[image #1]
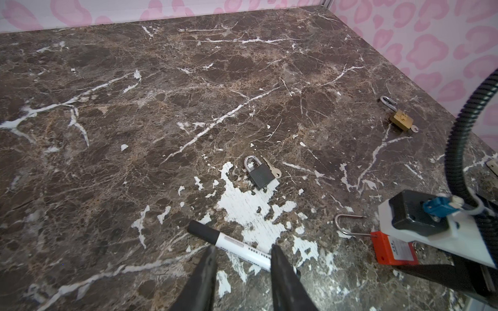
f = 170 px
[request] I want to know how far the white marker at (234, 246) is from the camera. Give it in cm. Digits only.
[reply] 20.4
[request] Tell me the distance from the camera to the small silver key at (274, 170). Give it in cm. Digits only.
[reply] 27.9
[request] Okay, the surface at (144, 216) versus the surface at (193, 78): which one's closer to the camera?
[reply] surface at (144, 216)
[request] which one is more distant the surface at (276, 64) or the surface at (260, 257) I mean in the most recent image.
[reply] surface at (276, 64)
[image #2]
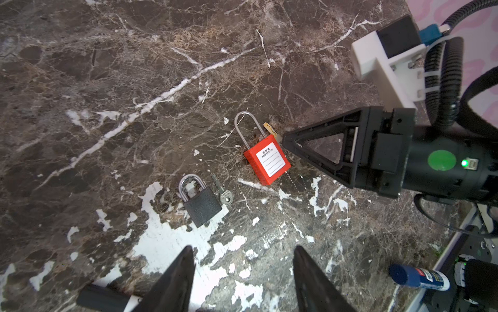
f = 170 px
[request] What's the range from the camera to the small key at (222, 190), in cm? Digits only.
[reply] 20.4
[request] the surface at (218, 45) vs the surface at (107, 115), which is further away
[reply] surface at (218, 45)
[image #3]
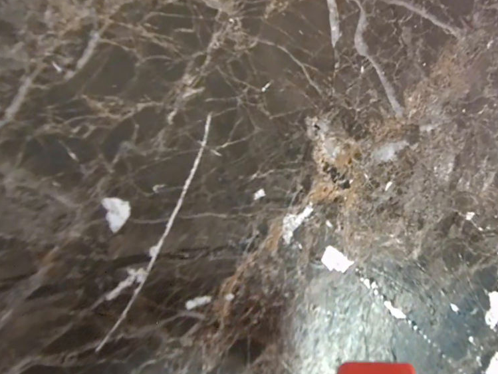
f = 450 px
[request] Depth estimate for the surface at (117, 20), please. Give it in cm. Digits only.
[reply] 13.5
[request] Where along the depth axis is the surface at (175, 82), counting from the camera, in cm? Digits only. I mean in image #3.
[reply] 13.9
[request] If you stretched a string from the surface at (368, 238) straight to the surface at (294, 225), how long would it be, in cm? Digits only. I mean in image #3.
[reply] 2.9
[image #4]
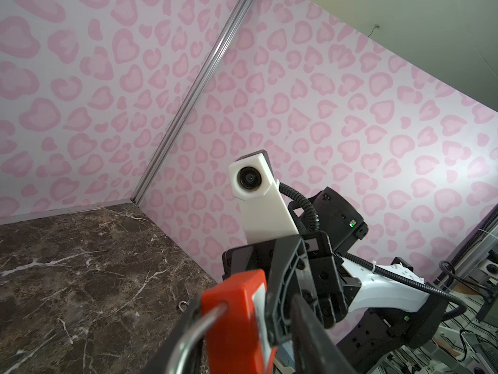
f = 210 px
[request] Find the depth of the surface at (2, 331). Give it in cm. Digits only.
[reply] 32.8
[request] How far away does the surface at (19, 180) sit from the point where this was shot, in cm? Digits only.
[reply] 47.2
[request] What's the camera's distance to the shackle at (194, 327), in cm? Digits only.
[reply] 7.1
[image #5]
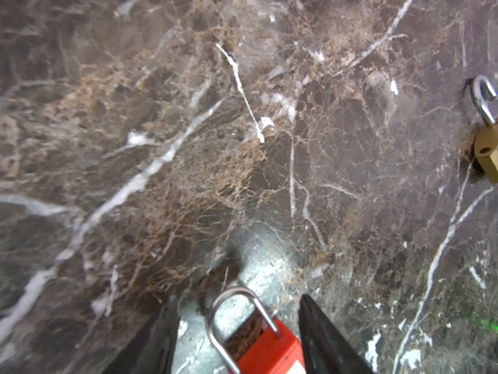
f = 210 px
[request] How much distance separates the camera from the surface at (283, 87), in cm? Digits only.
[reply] 13.1
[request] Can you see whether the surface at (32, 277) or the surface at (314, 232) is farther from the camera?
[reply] surface at (314, 232)
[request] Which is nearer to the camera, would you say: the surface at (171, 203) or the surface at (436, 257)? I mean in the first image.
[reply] surface at (171, 203)
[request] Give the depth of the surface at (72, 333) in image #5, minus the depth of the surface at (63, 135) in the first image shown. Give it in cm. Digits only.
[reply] -15.4
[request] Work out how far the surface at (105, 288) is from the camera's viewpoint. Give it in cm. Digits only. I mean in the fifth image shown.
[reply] 9.1
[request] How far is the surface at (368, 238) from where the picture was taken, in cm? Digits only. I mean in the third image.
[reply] 15.5
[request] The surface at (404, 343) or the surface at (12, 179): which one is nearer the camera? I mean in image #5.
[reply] surface at (12, 179)
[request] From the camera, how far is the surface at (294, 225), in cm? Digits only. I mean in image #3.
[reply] 14.8
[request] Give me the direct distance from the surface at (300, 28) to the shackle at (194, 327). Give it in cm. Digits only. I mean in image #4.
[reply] 88.5
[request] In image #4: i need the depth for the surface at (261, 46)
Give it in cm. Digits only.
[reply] 75.9
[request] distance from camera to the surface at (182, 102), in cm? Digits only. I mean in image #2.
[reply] 20.5
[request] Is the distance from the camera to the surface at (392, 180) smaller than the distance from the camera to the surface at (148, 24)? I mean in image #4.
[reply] Nope
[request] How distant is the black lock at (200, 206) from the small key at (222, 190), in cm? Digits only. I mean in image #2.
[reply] 3.2
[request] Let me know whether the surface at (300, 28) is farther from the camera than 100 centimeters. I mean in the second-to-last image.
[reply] Nope
